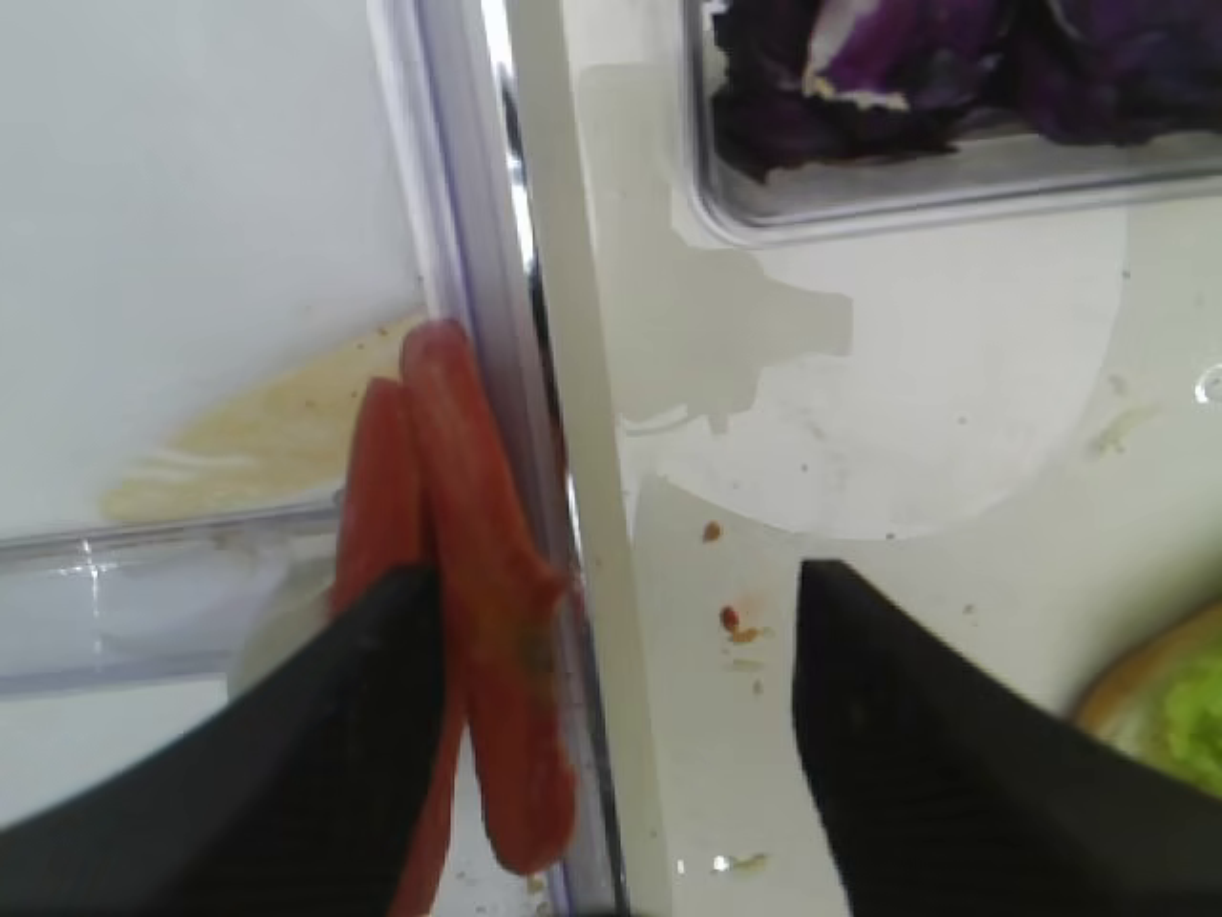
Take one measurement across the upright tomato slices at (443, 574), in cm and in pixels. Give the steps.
Actual size ≈ 8.3 cm
Endpoints: (401, 354), (498, 860)
Size in the image = √((498 − 401)² + (860 − 354)²) = 515 px
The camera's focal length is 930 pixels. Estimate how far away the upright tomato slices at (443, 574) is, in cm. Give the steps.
Distance = focal length × actual size ÷ size in the image = 930 × 8.3 ÷ 515 = 15.0 cm
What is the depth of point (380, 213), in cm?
17.0
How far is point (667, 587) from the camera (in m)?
0.192
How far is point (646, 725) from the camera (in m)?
0.201
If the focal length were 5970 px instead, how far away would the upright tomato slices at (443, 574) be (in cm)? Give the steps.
Distance = focal length × actual size ÷ size in the image = 5970 × 8.3 ÷ 515 = 96.2 cm
